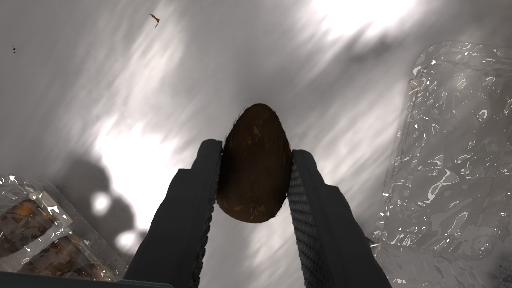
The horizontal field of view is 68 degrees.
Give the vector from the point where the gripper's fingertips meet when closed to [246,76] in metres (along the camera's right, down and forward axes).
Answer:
(-0.006, -0.061, 0.071)

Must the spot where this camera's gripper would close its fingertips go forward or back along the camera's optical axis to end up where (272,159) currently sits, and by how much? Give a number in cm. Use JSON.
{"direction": "back", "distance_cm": 2.3}

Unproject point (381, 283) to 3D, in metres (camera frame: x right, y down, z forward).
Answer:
(0.034, 0.038, 0.102)

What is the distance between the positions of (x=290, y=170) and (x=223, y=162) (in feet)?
0.113

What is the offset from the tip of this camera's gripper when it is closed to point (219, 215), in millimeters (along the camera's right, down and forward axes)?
(-30, 48, 104)

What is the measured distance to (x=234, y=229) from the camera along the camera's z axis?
0.315 meters

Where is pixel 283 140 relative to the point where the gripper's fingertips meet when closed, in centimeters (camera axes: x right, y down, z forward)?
(1.5, -1.3, -1.7)

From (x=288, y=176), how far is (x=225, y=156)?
0.034 metres

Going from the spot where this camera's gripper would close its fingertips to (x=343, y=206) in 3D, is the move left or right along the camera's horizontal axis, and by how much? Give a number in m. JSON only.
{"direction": "right", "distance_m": 0.034}

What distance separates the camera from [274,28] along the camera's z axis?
0.878 feet

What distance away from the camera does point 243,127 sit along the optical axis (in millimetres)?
188

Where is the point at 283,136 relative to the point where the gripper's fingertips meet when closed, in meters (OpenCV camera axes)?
(0.015, -0.015, -0.016)

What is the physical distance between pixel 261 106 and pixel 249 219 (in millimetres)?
58

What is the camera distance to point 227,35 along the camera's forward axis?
27.1 cm

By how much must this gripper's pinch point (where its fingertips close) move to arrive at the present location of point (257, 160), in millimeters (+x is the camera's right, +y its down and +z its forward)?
(1, -3, -25)

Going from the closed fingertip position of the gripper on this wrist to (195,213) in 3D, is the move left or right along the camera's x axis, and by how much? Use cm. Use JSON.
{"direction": "left", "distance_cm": 2.0}

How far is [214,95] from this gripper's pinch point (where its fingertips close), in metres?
0.095

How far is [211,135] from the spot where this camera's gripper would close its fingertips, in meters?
0.094

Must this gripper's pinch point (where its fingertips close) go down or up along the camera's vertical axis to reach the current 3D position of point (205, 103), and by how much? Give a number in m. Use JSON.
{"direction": "up", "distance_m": 0.042}

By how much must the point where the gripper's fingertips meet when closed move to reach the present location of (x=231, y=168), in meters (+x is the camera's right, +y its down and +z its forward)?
(-0.012, 0.001, -0.021)
